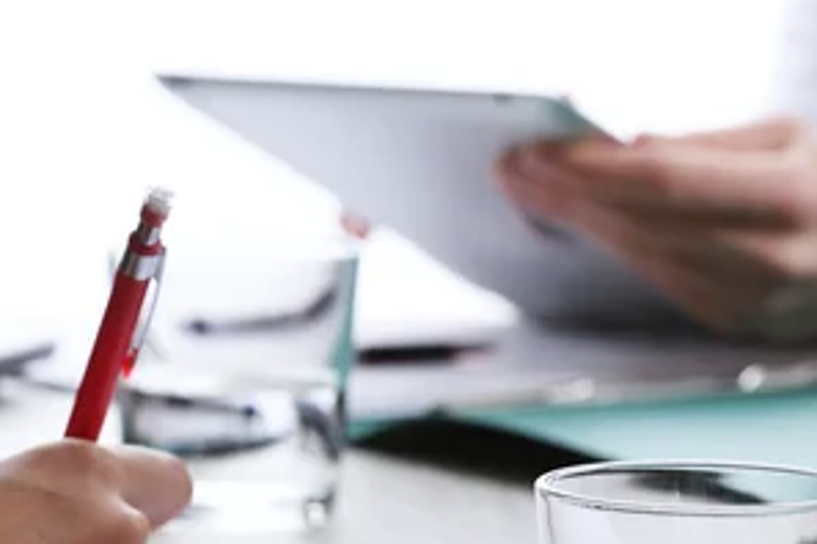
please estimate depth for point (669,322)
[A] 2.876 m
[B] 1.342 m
[B] 1.342 m
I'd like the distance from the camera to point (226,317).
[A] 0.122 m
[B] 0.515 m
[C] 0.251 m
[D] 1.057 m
[D] 1.057 m
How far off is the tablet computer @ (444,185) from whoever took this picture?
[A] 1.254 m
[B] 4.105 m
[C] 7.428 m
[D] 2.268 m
[A] 1.254 m
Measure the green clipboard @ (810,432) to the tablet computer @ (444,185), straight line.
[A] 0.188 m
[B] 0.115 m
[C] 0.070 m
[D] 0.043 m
[A] 0.188 m
